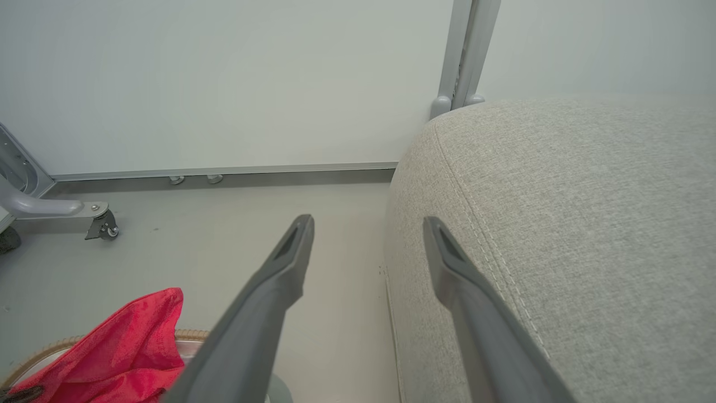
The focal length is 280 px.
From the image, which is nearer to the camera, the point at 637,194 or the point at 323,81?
the point at 637,194

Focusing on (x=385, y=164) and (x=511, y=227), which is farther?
(x=385, y=164)

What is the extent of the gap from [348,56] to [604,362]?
21.47 inches

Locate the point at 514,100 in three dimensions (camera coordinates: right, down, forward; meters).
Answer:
(0.168, -0.131, 0.289)

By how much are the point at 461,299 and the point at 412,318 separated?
0.17m

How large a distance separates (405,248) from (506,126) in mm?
142

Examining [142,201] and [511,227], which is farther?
[142,201]

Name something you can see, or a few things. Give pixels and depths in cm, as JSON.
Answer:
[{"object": "caster", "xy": [100, 227], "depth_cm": 59.0}, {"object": "pale wall", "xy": [224, 84], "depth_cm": 52.8}]

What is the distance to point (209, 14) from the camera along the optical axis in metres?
0.45

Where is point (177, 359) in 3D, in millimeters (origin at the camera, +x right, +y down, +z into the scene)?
(-219, 166, 323)

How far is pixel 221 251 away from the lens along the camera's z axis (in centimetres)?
59.9

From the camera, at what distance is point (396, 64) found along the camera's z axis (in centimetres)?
50.8

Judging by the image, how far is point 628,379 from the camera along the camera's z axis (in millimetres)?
106

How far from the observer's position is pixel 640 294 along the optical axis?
0.12 metres

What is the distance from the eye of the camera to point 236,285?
53.9 cm

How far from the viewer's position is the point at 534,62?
0.51 metres

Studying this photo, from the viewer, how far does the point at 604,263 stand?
13.8cm

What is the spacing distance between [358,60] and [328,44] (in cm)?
6.0
